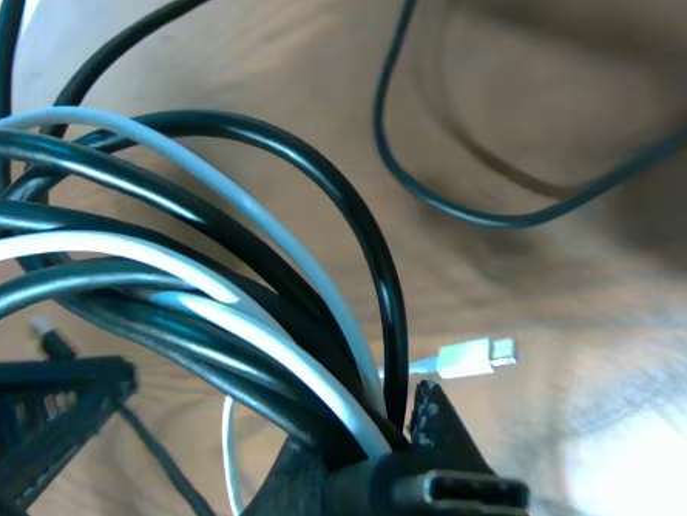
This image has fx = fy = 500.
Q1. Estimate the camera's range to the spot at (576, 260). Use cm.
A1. about 16.7 centimeters

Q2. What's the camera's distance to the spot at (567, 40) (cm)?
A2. about 17.0 centimeters

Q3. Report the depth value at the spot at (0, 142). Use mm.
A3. about 93 millimeters

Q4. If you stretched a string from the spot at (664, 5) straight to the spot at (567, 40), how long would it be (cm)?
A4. about 3.0 centimeters

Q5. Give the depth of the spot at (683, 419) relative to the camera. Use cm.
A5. about 14.5 centimeters

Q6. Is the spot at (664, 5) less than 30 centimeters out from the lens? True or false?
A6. true

